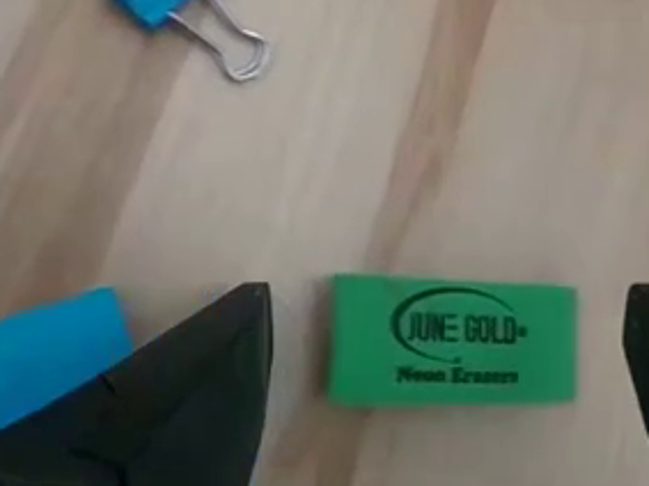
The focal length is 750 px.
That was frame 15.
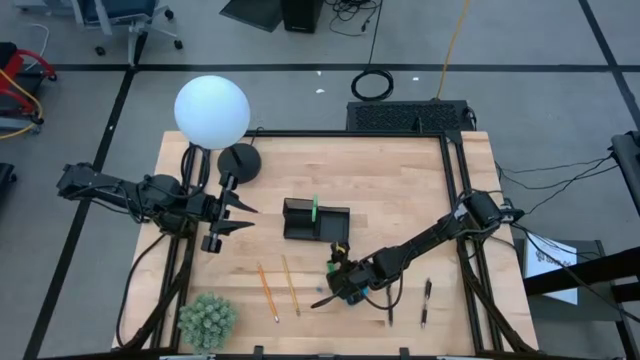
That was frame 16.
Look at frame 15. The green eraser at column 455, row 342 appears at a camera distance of 11.6 centimetres.
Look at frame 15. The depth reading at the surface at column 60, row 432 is 6.6 centimetres.
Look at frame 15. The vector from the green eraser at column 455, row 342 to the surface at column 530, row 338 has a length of 1.4 centimetres.
